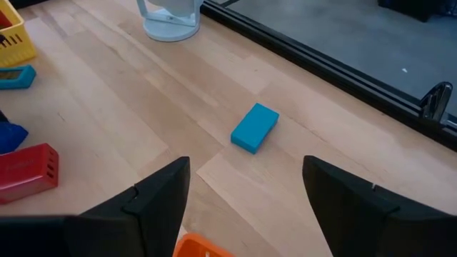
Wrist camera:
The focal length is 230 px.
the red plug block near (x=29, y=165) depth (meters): 0.236
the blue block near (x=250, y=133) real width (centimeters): 3.4
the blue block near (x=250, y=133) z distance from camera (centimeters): 27.7
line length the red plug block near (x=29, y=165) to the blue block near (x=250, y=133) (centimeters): 23.6
